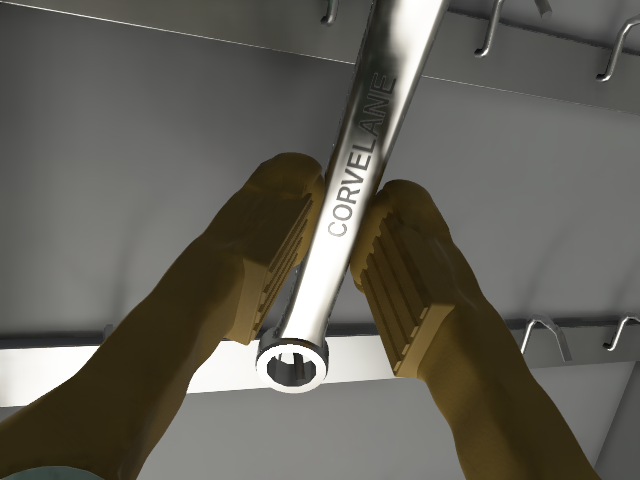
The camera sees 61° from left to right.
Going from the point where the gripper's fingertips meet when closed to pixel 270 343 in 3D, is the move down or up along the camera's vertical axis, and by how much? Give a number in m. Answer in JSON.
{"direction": "down", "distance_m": 0.035}

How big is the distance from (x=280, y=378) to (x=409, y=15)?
0.353 ft

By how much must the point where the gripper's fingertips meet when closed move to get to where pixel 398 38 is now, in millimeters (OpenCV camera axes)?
(11, -34, -28)

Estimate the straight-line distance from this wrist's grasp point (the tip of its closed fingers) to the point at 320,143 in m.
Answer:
0.041

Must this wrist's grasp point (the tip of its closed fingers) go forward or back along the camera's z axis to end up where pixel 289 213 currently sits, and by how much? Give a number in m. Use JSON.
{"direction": "back", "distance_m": 0.025}

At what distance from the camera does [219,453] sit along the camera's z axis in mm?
196

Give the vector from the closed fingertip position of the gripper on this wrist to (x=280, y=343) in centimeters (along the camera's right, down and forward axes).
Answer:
(-1.6, 3.5, 1.7)

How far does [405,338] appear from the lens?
0.351ft

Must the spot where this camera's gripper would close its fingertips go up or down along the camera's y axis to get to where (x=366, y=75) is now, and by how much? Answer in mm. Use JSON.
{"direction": "up", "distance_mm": 28}

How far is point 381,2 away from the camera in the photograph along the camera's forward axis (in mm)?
104

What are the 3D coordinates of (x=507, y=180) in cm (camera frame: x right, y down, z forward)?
(6.9, -2.2, 19.9)

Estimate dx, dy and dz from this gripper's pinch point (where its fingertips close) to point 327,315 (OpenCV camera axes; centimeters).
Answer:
(-0.2, 2.7, 1.4)

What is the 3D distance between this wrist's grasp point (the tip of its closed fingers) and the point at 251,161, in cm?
4.1

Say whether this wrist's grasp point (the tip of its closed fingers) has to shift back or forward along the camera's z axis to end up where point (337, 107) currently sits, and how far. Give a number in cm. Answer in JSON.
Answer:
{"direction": "forward", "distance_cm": 3.0}

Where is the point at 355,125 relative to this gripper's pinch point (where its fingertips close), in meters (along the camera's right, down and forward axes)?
(0.003, -0.019, -0.018)

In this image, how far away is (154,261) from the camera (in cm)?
16.3

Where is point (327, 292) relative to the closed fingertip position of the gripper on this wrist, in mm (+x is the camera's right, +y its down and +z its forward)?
(-3, 20, 9)

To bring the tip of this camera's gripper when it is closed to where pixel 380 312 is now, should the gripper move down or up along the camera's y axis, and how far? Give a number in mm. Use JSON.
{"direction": "down", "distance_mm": 22}
